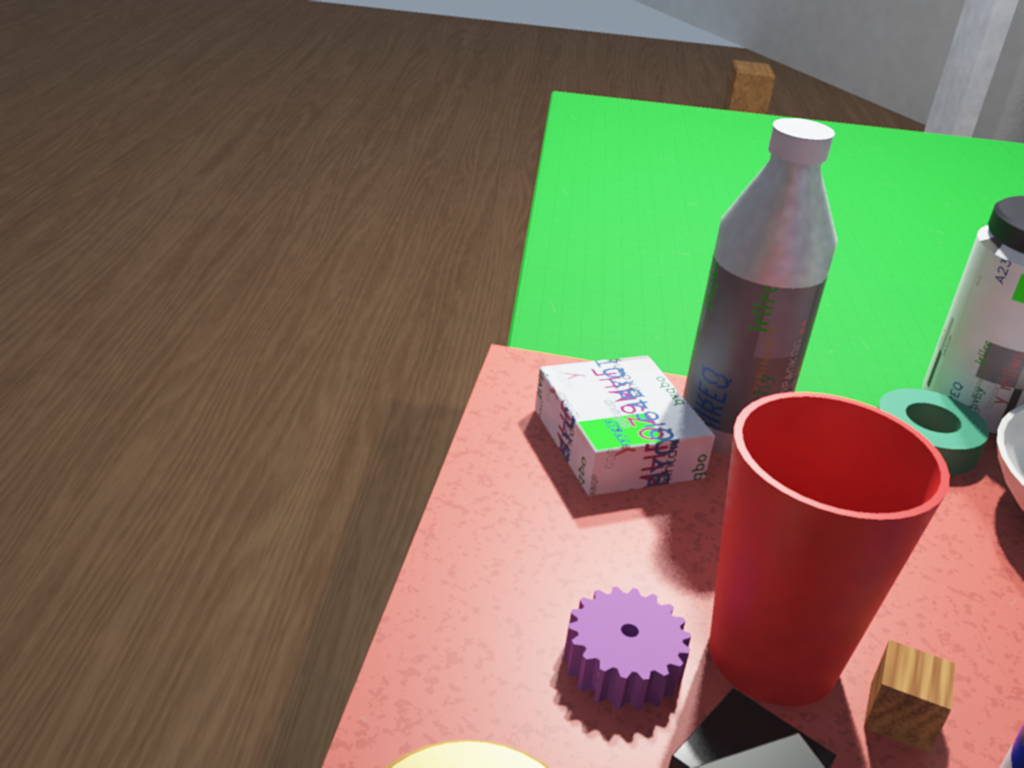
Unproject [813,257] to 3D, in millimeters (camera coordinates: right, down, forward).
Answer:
(153, -64, 505)

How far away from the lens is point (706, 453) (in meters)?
0.54

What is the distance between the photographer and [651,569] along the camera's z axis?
0.48 m

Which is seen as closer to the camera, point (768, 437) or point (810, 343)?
point (768, 437)

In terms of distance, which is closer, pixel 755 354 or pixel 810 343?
pixel 755 354

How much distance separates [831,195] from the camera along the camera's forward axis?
0.95 metres

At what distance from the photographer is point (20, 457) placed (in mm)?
1701

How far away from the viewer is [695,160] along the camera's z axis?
1.00 m

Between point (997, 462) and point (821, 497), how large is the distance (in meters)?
0.22

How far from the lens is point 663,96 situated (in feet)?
12.66

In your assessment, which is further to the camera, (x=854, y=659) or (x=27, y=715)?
(x=27, y=715)

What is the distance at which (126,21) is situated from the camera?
4.10 m

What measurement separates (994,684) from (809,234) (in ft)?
0.74

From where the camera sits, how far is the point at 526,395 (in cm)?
60.5

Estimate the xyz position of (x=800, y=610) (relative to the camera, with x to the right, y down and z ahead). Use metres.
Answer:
(0.111, 0.087, 0.384)

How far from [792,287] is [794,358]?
0.05 meters

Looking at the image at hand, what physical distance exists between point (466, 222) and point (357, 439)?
40.55 inches

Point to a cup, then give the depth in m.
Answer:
(811, 551), 0.365 m
